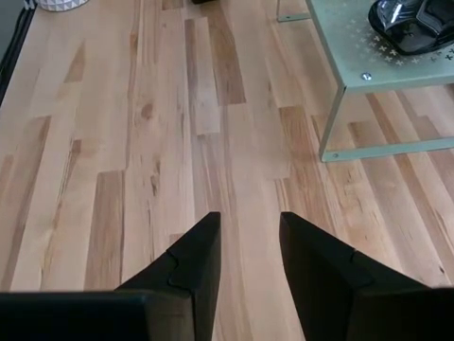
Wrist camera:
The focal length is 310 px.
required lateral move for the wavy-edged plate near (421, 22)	right
